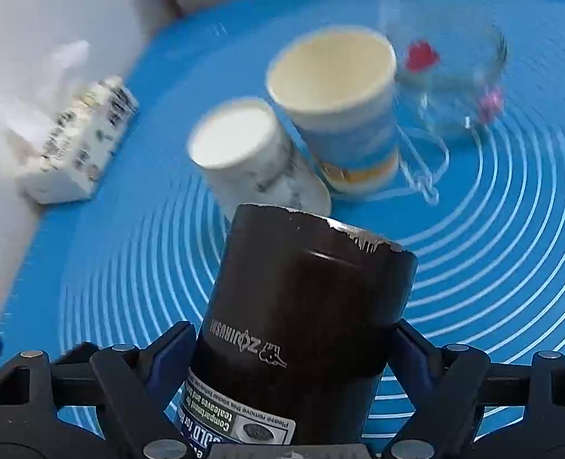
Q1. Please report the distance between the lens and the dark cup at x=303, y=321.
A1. Depth: 10.0 cm.

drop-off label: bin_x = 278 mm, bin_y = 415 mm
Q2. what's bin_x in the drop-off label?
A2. bin_x is 278 mm.

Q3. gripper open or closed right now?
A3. Closed around something

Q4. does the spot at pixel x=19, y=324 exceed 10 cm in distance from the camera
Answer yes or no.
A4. Yes.

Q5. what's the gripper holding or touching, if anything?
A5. It's holding a black Zojirushi flask.

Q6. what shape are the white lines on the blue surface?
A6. Concentric curved arcs

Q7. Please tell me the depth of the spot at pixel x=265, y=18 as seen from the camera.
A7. Somewhere near 46.7 cm.

